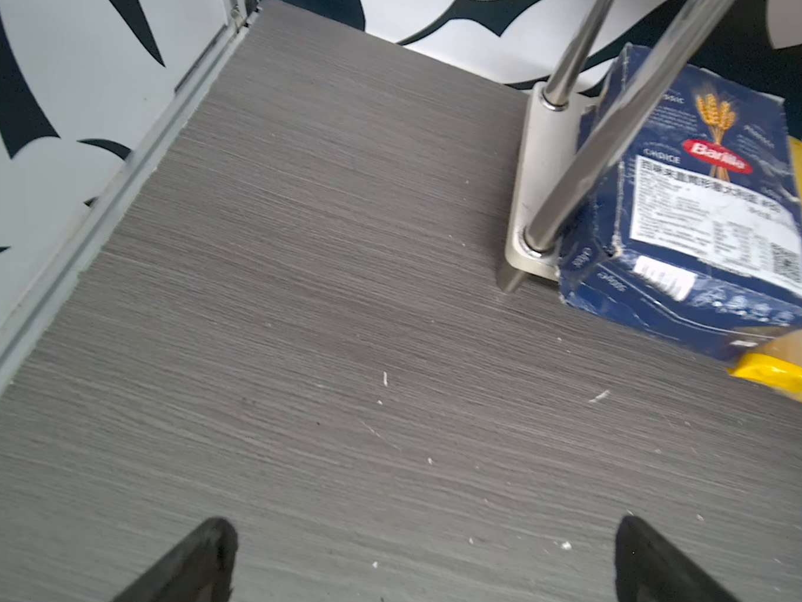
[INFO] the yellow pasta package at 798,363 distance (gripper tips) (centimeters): 31.7
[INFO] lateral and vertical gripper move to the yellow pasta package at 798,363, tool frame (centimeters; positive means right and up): (26.3, -6.0)
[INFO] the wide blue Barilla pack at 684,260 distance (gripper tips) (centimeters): 23.1
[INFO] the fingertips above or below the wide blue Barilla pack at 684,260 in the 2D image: below
